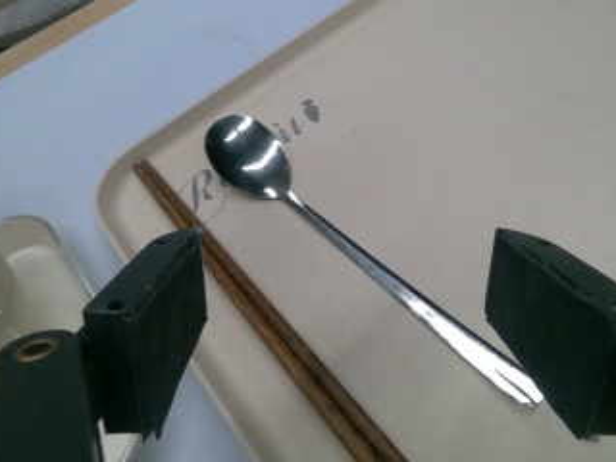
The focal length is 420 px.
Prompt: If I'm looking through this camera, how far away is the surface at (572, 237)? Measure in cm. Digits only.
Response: 16.9

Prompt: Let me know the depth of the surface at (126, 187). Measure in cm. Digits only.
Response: 22.8

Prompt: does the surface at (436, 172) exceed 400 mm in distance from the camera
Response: No.

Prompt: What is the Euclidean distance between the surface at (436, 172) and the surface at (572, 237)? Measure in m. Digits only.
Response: 0.063

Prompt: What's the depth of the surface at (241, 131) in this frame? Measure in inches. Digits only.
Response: 8.2

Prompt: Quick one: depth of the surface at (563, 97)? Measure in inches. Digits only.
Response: 8.2

